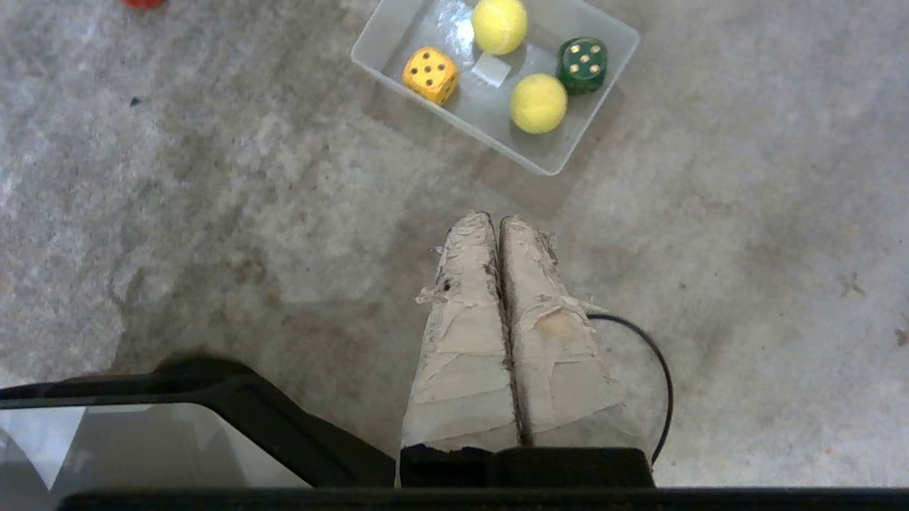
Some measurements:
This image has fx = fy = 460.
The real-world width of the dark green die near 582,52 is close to 0.053 m.
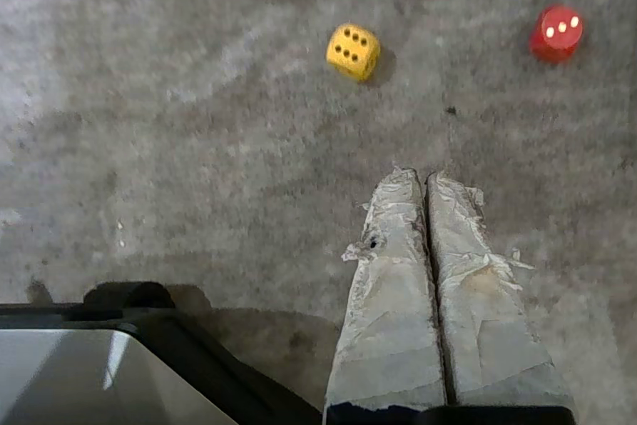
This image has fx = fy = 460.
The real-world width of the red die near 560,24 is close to 0.052 m.
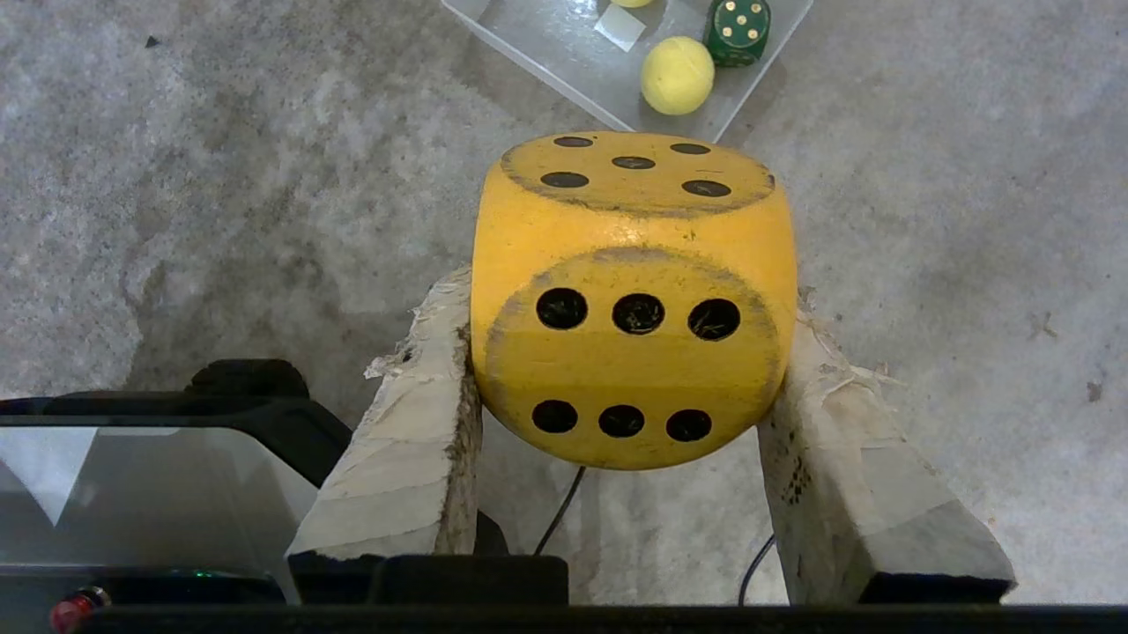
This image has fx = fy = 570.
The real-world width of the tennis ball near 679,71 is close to 0.063 m.
